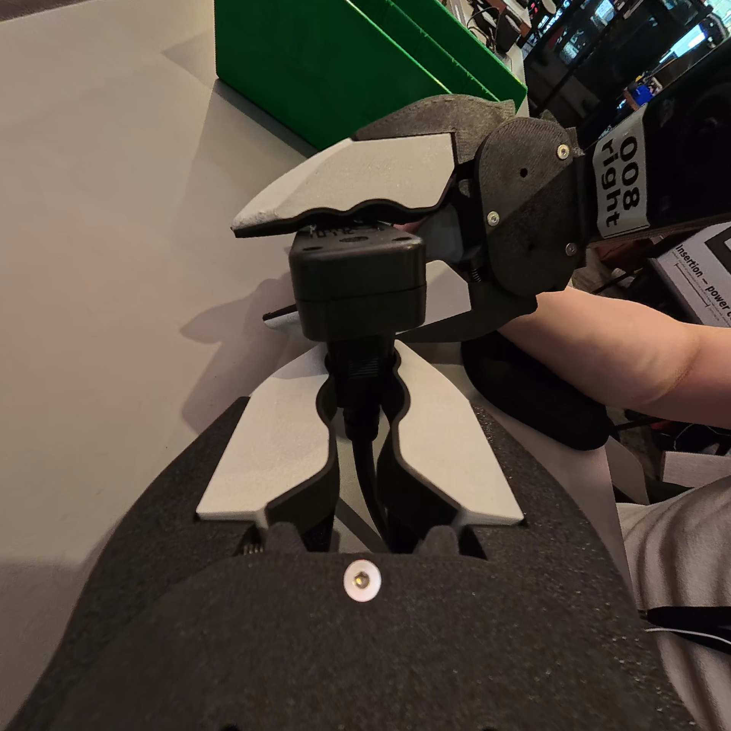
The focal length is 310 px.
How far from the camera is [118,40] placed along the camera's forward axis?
23.4 centimetres

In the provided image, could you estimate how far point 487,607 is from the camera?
4.7 cm

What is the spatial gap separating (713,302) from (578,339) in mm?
540

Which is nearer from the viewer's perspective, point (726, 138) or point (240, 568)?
point (240, 568)

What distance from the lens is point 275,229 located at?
0.394 feet

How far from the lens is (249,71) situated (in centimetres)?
25.7

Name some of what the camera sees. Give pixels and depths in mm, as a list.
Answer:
- green box (336,59): 231 mm
- black power strip (355,284): 83 mm
- pale grey worktop (99,198): 178 mm
- black plug (361,380): 112 mm

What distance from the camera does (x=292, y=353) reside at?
0.645 ft

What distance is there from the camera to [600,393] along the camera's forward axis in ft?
0.978

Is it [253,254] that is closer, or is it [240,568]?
[240,568]

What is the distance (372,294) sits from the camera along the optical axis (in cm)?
8.5

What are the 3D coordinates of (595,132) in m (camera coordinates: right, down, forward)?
(2.220, -2.249, 2.958)

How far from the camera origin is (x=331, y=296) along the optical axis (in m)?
0.084

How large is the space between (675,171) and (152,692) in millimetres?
167

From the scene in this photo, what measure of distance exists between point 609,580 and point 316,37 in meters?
0.335

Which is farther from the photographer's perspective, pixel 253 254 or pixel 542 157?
pixel 253 254

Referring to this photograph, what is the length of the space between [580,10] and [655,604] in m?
2.099

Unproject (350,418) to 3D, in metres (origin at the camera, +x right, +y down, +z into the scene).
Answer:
(-0.006, 0.021, 0.121)
